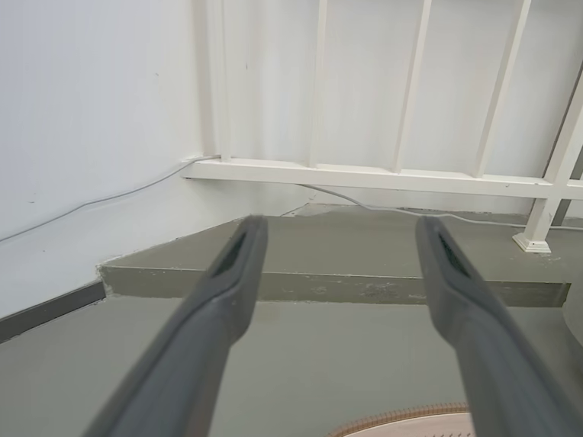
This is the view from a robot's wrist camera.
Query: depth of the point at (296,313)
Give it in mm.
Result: 797 mm
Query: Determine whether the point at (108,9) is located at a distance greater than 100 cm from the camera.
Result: no
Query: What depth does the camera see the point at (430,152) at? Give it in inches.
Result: 40.9 in
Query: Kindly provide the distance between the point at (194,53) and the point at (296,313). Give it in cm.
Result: 56.1 cm
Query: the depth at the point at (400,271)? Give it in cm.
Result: 81.2 cm
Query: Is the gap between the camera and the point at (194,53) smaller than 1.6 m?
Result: yes
